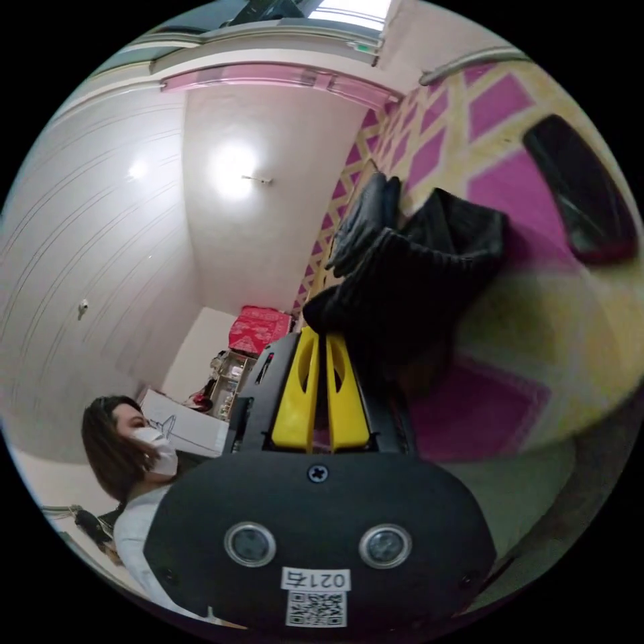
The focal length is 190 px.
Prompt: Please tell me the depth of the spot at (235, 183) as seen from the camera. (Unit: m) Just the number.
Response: 1.658

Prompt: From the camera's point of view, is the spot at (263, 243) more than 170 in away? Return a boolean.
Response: false

